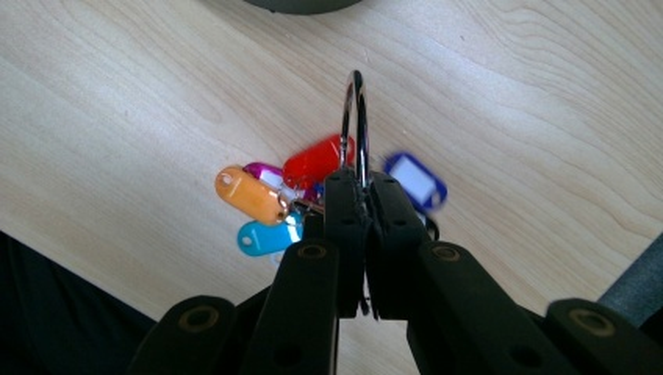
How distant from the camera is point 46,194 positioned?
0.667 ft

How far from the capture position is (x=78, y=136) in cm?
19.8

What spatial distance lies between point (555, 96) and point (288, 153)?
16.8 cm

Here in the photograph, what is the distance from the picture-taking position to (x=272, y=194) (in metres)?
0.20

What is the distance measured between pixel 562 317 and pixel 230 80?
7.43 inches

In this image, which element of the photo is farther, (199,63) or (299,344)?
(199,63)

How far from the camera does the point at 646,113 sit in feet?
0.70

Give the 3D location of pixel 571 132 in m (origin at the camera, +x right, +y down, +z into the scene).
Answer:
(0.152, -0.035, 0.212)

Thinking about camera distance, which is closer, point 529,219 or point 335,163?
point 335,163

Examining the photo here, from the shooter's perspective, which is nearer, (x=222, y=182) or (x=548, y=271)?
(x=222, y=182)

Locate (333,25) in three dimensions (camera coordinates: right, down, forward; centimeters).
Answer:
(0.2, -9.2, 19.2)

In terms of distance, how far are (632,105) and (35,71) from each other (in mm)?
355

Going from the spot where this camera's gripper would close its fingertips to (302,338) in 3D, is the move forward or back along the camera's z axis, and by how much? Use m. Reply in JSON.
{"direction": "back", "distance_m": 0.061}

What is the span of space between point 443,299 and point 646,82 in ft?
0.80

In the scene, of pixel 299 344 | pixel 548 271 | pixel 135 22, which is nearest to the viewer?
pixel 299 344

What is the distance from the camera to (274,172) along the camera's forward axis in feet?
0.68

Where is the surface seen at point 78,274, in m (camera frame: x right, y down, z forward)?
(-0.160, 0.055, 0.214)

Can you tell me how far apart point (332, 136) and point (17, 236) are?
202mm

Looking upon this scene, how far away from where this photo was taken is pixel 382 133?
20.6 centimetres

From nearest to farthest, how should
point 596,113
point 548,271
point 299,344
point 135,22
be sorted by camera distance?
point 299,344
point 135,22
point 596,113
point 548,271

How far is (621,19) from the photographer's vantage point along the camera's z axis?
20.0cm

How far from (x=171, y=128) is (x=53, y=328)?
0.636 feet

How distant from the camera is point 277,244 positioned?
0.21 metres

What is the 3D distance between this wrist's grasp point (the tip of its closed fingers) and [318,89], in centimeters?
10.9

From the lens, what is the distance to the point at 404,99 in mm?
203

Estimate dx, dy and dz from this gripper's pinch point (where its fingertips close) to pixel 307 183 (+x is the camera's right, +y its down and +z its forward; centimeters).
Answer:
(-2.3, -0.9, 9.1)

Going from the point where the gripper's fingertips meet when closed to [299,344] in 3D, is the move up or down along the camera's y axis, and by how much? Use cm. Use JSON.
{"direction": "down", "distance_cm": 1.7}
